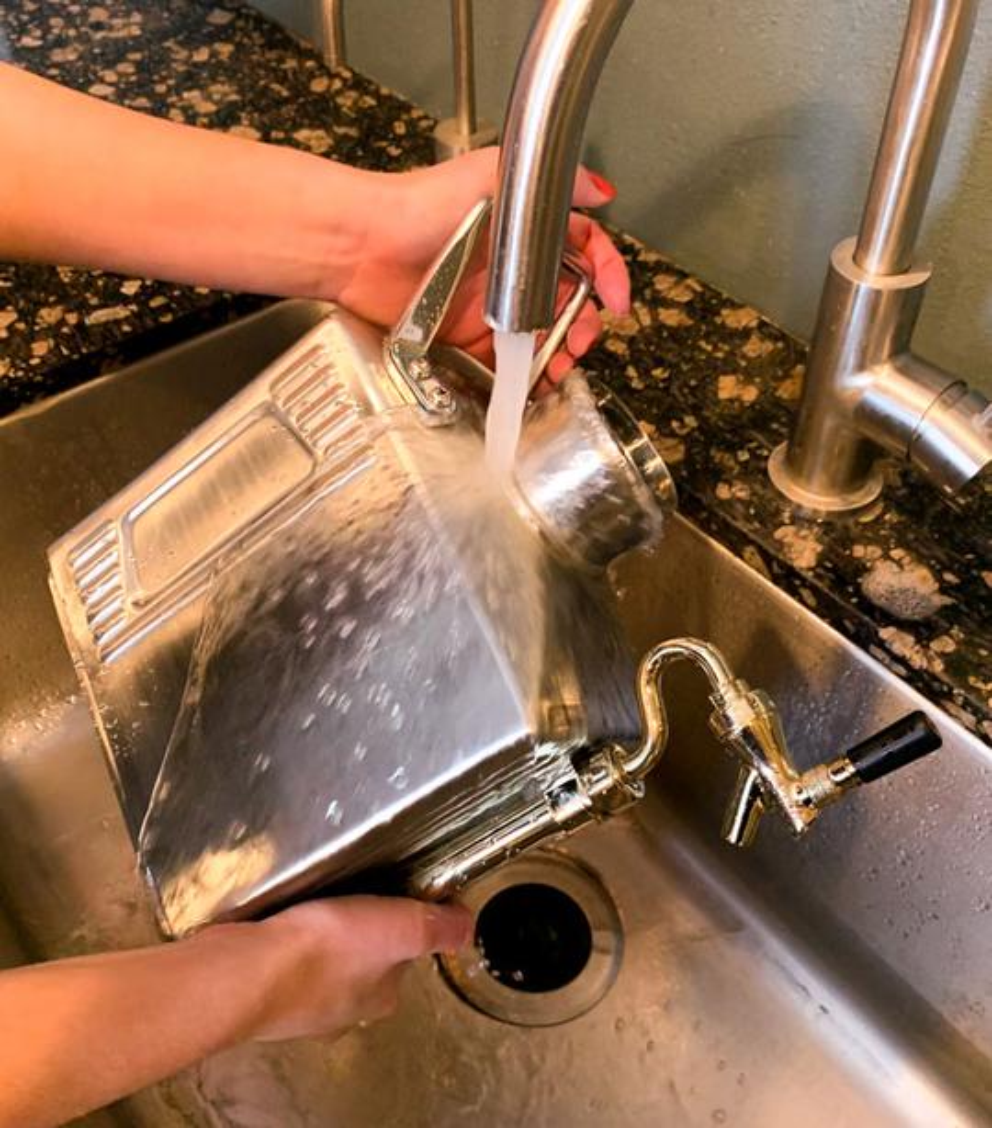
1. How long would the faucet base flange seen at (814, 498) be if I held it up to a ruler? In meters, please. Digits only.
0.057
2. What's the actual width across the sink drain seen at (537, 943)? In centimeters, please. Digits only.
10.5
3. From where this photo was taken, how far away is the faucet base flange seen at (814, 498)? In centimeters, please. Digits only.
90.3
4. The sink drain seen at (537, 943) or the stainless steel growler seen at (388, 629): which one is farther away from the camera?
sink drain
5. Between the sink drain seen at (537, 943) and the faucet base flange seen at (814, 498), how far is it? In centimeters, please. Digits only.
32.3
